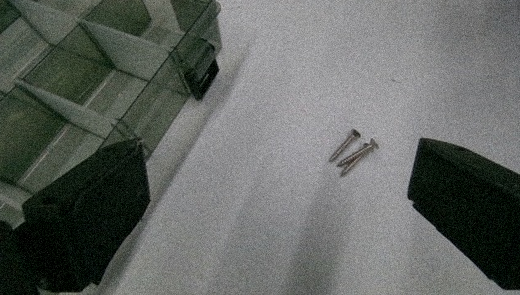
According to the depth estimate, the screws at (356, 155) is 6 in from the camera.
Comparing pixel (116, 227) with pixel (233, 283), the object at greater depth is pixel (233, 283).
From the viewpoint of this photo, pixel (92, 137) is 7 in away.
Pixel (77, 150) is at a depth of 6 in.
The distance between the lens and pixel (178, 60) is 6 in.
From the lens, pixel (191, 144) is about 6 in away.
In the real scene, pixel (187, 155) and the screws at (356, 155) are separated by 4 in, point to point.
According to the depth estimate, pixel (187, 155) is 6 in from the camera.
